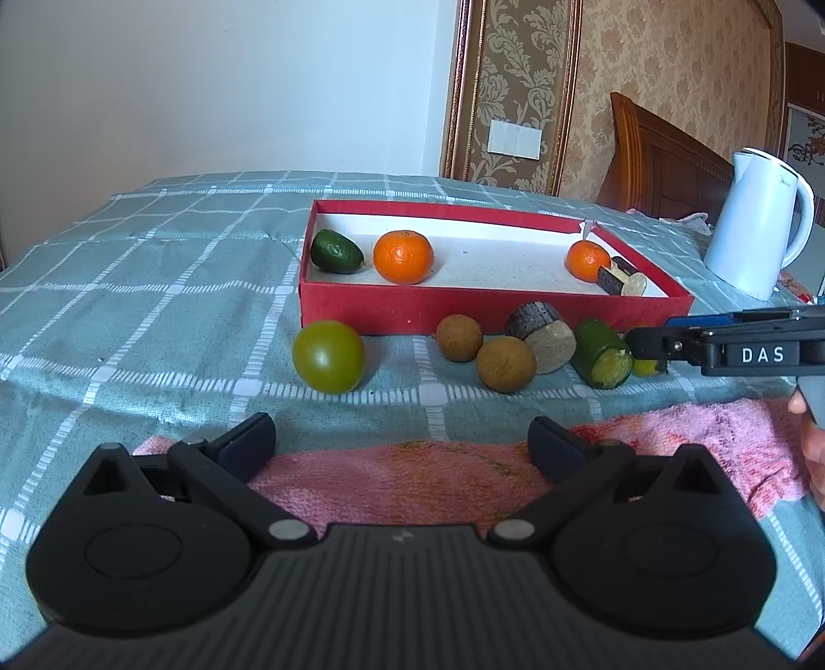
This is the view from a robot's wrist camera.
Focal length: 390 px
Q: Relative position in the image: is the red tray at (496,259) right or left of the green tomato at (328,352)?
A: right
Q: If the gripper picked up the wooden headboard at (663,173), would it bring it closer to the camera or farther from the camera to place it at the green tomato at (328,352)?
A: closer
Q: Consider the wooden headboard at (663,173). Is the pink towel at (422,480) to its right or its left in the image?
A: left
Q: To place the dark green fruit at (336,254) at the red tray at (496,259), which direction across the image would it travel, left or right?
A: right
